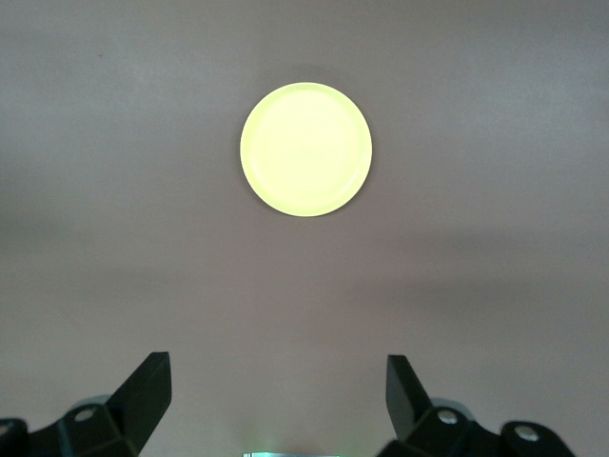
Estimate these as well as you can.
Out of the spot at pixel column 163, row 387 and the spot at pixel column 65, row 272, the one further from the camera is the spot at pixel column 65, row 272.
The yellow plate located at column 305, row 149 lies at roughly 0.527 meters from the camera.
The camera sees the spot at pixel column 144, row 198 at a depth of 0.550 meters.
In the depth comparison of the spot at pixel column 47, row 323 and the spot at pixel column 319, row 112, the closer one is the spot at pixel column 319, row 112.
The range from the camera to the spot at pixel column 284, row 258 is 0.567 meters.
The yellow plate located at column 305, row 149 and the spot at pixel column 319, row 112 sit about 0.054 meters from each other.
The camera sees the spot at pixel column 381, row 126 at a depth of 0.522 meters.
